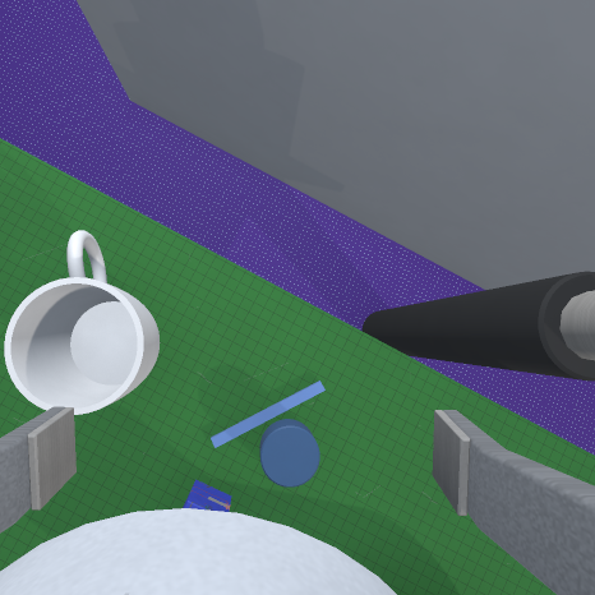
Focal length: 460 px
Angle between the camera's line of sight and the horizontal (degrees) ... 83
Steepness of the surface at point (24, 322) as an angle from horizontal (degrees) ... 89
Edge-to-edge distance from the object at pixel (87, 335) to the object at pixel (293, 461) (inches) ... 3.9
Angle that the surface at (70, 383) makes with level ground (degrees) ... 84
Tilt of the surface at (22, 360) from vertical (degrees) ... 0
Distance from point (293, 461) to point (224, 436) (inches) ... 2.4
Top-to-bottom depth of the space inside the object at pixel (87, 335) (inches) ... 3.1
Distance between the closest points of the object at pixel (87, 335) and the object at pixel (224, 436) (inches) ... 2.8
